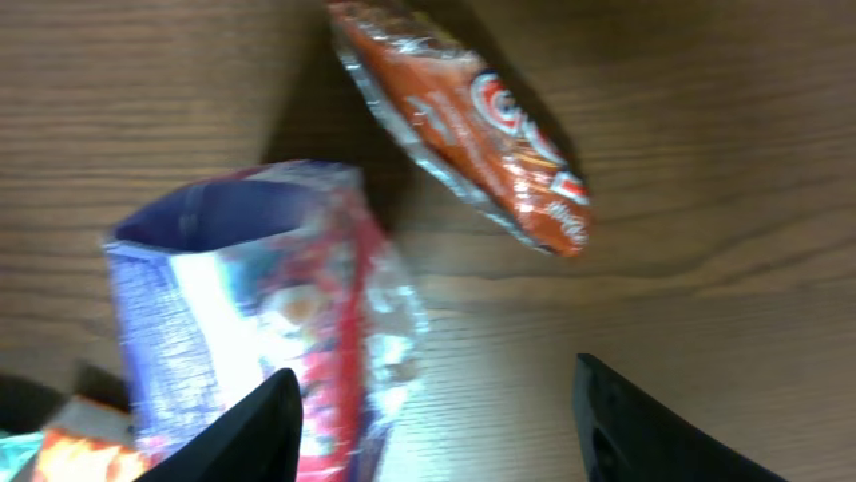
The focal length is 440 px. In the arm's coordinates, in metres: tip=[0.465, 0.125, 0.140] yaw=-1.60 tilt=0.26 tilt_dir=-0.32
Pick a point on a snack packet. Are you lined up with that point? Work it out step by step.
Snack packet: pixel (444, 106)
Where the gripper would land: (405, 254)
Offset right in the image ≈ 0.017 m
Offset up in the image ≈ 0.076 m
Image right, in the arm's axes = (cos(yaw), sin(yaw)) = (cos(-1.60), sin(-1.60)) = (-0.029, -1.000)
Image up, in the arm's axes = (-sin(yaw), cos(yaw)) = (1.000, -0.029)
Move = offset right × image right + offset up × image up = 0.017 × (-0.029, -1.000) + 0.076 × (1.000, -0.029) = (0.076, -0.019) m
Target = tip + move = (0.465, 0.125) + (0.076, -0.019) = (0.541, 0.106) m
Distance to move = √(0.076² + (-0.019)²) = 0.078 m
Lined up (within 0.02 m)? 0.078 ≥ 0.02, so no
